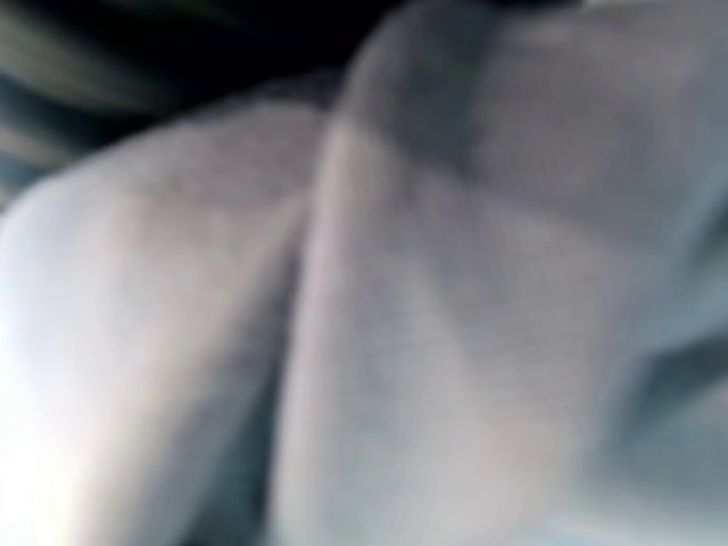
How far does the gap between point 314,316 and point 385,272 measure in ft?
0.033

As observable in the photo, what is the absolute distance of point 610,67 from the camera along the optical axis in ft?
0.142

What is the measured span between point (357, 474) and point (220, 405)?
0.77 inches

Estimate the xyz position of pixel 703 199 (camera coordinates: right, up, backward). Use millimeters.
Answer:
(43, 11, -43)

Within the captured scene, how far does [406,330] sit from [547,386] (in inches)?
0.73

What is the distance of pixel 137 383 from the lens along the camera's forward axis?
0.149 ft

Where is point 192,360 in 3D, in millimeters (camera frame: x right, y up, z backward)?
(-19, -9, -44)

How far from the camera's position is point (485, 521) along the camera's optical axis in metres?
0.048

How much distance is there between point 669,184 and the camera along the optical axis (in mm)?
43

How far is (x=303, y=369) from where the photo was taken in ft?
0.145

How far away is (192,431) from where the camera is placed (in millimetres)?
45

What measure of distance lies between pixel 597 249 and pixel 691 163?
0.049 feet

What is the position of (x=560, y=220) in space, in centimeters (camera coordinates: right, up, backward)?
(2.6, 0.8, -4.3)

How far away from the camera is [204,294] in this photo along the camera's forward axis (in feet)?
0.144

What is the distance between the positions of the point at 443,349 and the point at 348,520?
0.026 meters

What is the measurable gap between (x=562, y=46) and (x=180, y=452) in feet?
0.228

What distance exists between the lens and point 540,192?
0.143ft

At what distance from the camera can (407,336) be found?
0.044m
